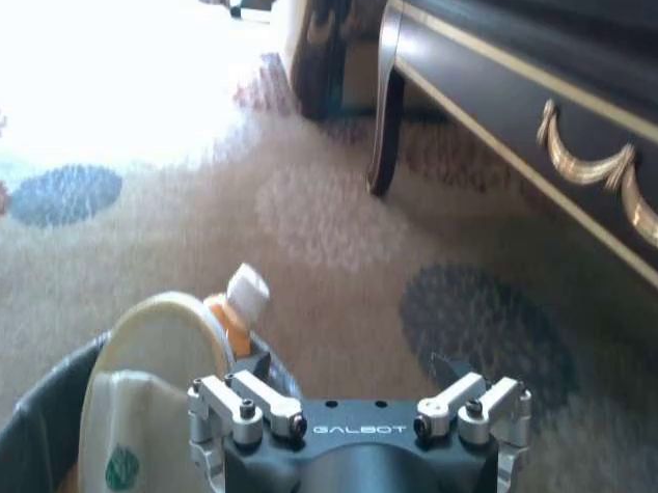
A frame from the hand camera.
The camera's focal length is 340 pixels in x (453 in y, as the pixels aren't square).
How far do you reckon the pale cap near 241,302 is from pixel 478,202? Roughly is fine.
1.1 m
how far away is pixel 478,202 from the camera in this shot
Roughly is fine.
1.1 m
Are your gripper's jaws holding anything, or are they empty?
The gripper's jaws are empty, with a gap between them.
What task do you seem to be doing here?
Tidying up rubbish into a bin
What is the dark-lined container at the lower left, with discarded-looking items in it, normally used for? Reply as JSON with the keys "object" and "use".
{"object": "trash bin", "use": "holding rubbish until it is thrown out"}
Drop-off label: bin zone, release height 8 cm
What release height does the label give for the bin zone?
The label gives a release height of 8 cm.
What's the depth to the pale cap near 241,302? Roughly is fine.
0.3 m
